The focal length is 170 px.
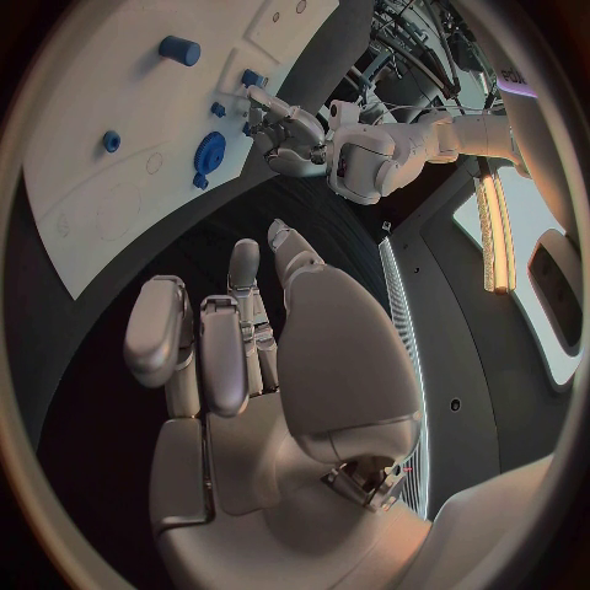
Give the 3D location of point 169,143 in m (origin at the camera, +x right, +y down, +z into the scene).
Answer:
(-0.144, -0.145, 0.133)

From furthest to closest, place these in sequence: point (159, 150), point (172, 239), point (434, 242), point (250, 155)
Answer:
point (434, 242) > point (250, 155) > point (172, 239) > point (159, 150)

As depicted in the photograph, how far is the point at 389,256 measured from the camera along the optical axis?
2.355 meters

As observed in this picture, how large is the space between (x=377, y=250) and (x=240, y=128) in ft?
9.985

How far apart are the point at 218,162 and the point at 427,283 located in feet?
7.241

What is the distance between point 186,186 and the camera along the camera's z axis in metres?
0.218

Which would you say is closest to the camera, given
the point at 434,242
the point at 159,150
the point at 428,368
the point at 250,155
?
the point at 159,150

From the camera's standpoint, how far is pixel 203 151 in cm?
18.8

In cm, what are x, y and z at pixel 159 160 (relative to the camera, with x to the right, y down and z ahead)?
(-15.7, -12.9, 13.6)

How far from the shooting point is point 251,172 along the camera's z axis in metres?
0.441

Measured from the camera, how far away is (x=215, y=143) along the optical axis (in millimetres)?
196

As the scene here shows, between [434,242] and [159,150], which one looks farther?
[434,242]

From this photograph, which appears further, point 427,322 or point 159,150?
point 427,322

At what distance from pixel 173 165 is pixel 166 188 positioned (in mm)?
31

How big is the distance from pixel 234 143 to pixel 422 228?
2848 mm

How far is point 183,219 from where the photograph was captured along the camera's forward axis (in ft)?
0.940

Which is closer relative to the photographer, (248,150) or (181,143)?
(181,143)

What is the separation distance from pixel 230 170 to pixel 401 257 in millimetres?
2558

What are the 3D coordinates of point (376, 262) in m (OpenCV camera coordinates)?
(1.361, -0.413, 2.391)

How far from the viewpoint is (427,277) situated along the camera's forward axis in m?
1.613

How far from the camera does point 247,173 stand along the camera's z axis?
1.390 ft

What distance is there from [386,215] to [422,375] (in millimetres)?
2112

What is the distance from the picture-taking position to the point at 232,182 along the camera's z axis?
382 mm
